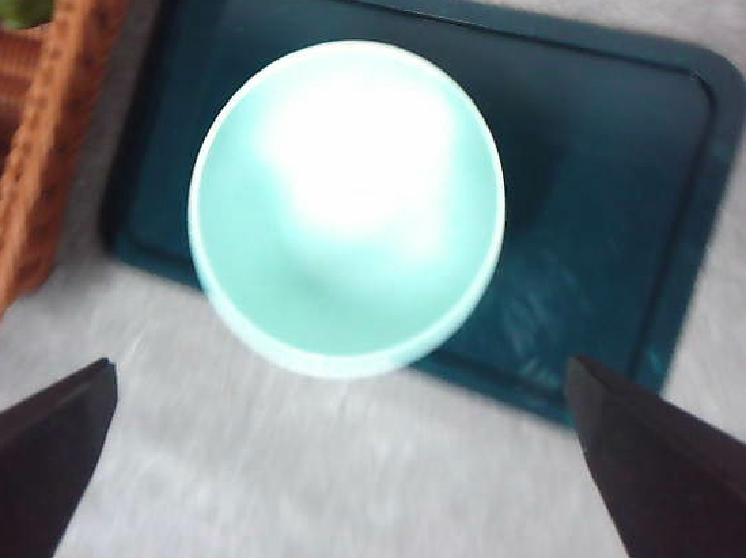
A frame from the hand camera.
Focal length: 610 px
(1) Does the width of the bowl exceed 60 millimetres? True or false?
Solution: True
(2) Depth reading at the plate in mm?
Solution: 254
(3) Give me the depth of the bowl. (in mm)
Solution: 276
